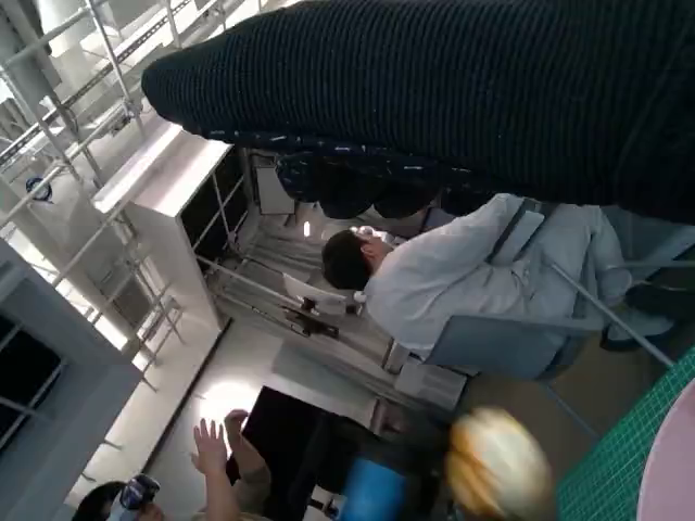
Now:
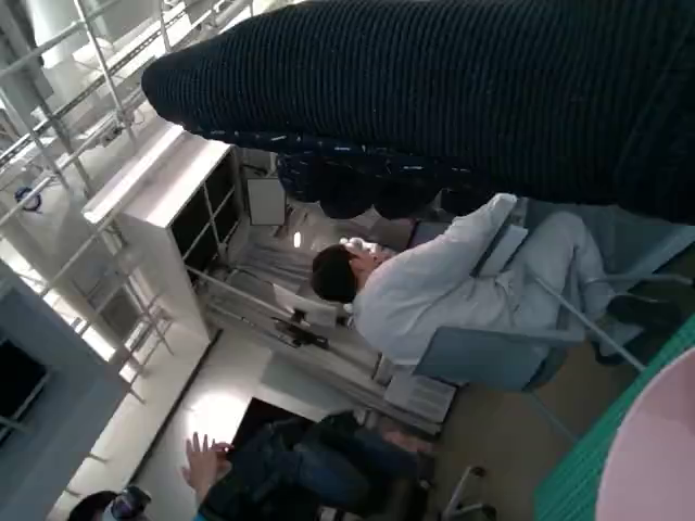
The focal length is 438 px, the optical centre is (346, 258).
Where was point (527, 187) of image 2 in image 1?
on the gripper
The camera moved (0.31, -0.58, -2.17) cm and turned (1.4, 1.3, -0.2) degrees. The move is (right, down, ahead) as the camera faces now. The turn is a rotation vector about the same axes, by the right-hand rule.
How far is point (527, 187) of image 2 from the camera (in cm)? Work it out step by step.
In image 1: it moves with the camera, so can't triangulate
Depth ≈ 7.8 cm
